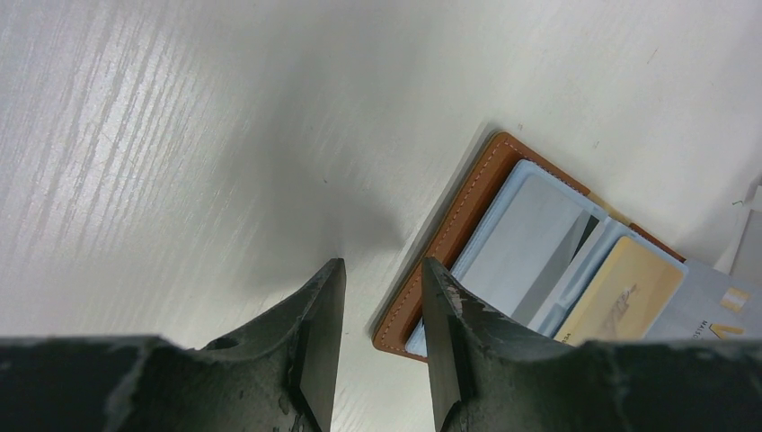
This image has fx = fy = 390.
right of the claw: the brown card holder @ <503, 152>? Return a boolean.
true
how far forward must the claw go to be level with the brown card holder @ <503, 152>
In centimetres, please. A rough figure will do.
4
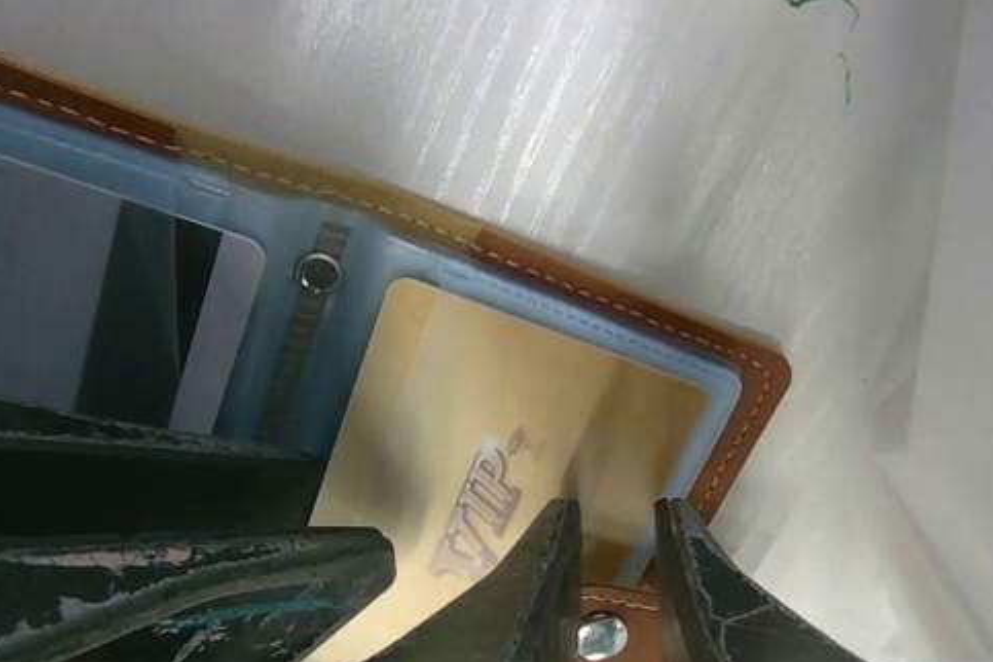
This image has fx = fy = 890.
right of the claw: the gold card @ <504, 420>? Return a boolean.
false
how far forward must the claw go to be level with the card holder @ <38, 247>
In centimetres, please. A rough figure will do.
1
